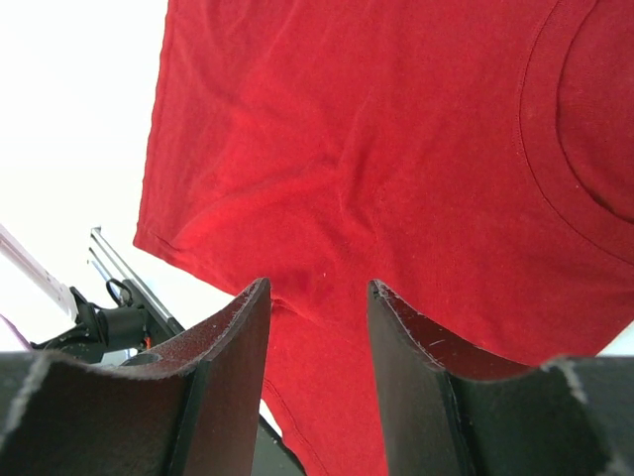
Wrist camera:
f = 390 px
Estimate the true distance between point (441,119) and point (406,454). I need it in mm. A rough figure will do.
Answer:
238mm
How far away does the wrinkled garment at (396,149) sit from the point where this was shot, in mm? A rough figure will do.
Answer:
295mm
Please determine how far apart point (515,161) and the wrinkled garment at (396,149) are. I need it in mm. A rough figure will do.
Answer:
88mm
